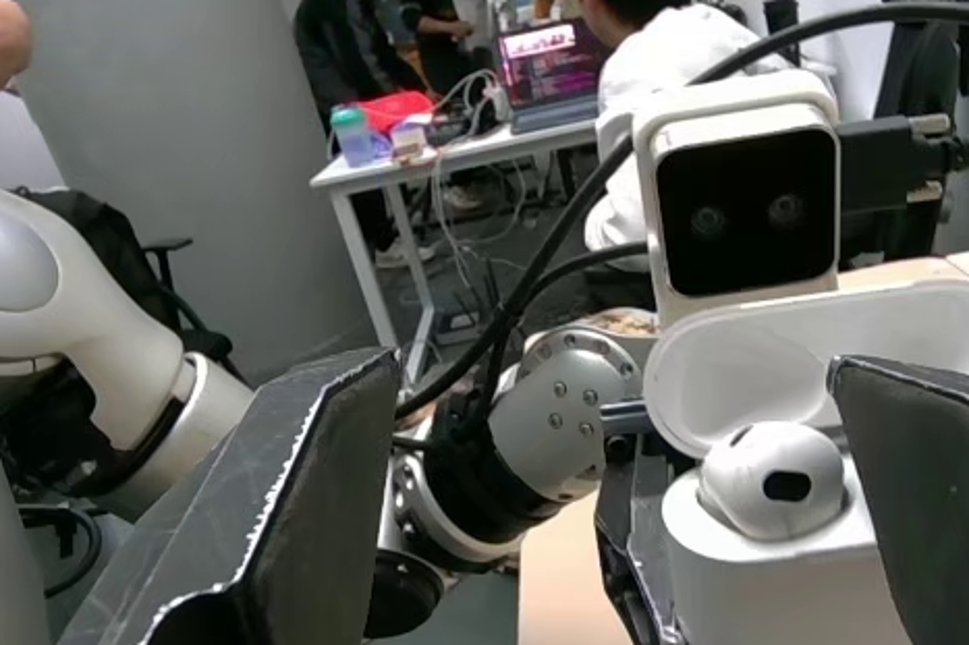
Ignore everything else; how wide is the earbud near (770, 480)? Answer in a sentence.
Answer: The true width of the earbud near (770, 480) is 24 mm.
